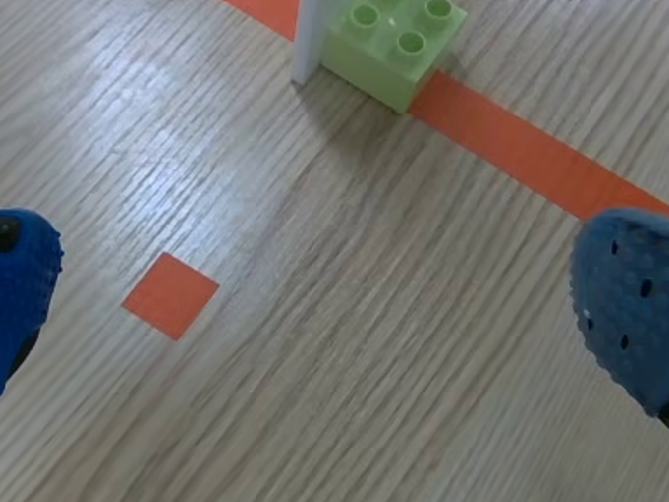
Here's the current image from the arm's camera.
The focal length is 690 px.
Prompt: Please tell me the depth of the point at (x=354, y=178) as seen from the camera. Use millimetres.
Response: Maybe 207 millimetres.

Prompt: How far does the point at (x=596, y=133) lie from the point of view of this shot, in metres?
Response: I'd say 0.218 metres.

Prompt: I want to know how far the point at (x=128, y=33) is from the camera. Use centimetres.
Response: I'd say 21.9 centimetres.

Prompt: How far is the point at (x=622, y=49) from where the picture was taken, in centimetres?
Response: Estimated at 22.9 centimetres.

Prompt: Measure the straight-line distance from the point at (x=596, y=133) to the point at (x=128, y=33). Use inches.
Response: My estimate is 6.0 inches.

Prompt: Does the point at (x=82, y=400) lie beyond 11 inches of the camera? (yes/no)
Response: no

